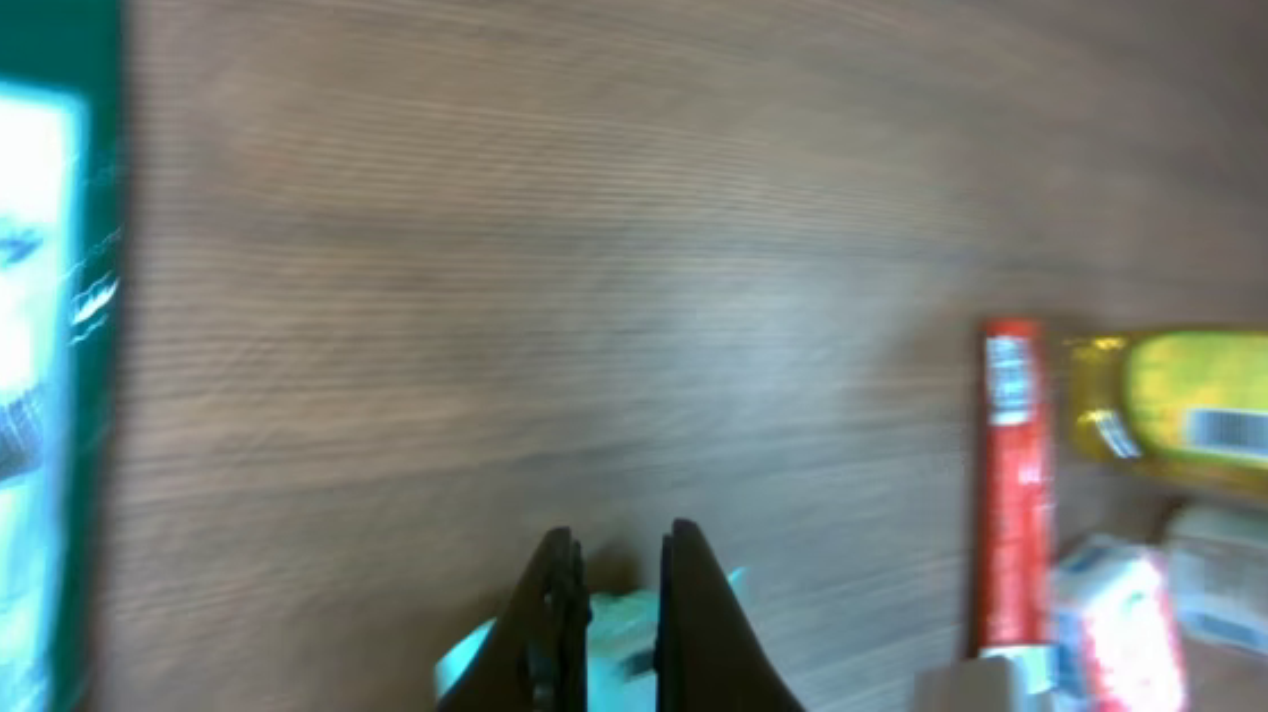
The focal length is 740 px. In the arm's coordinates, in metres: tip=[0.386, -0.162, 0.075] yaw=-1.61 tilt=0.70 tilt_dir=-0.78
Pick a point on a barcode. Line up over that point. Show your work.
Barcode: at (1230, 431)
Where the gripper would land: (432, 460)
Offset right in the image ≈ 0.273 m
Offset up in the image ≈ -0.002 m
Image right, in the arm's axes = (cos(yaw), sin(yaw)) = (cos(-1.61), sin(-1.61)) = (-0.039, -0.999)
Image up, in the arm's axes = (-sin(yaw), cos(yaw)) = (0.999, -0.039)
Move = offset right × image right + offset up × image up = 0.273 × (-0.039, -0.999) + (-0.002) × (0.999, -0.039) = (-0.013, -0.273) m
Target = tip + move = (0.386, -0.162) + (-0.013, -0.273) = (0.373, -0.435) m
Distance to move = √((-0.013)² + (-0.273)²) = 0.273 m
Lined up before the move (within 0.02 m)? 0.273 ≥ 0.02, so no
